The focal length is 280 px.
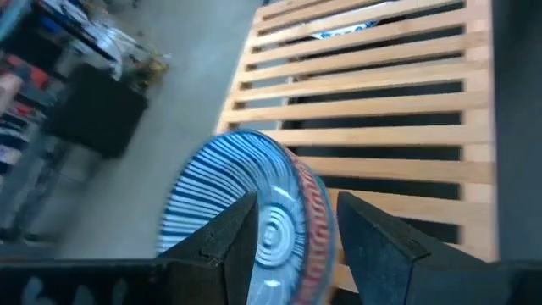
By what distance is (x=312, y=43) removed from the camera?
29.3 centimetres

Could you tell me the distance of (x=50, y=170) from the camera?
2.392 m

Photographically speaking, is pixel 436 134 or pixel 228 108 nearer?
pixel 436 134

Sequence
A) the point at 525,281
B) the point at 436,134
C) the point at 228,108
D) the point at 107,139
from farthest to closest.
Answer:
the point at 107,139 > the point at 228,108 > the point at 436,134 > the point at 525,281

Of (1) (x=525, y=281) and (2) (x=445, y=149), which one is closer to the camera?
(1) (x=525, y=281)

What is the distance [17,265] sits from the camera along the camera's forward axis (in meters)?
0.035

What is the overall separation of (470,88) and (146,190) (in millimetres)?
2185

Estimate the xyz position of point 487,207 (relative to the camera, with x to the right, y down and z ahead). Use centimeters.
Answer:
(12.8, 3.1, 16.3)

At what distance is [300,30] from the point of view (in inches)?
12.29

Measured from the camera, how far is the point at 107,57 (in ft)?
9.838

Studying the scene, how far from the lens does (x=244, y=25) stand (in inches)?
88.67

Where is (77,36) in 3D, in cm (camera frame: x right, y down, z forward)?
(-201.2, -122.4, 278.5)

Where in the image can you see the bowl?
[276,227]

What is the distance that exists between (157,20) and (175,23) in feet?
1.474

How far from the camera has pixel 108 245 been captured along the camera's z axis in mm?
2024

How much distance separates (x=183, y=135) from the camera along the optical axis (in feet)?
6.852

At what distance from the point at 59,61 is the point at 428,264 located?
3567 mm

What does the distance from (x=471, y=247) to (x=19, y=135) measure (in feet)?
9.993
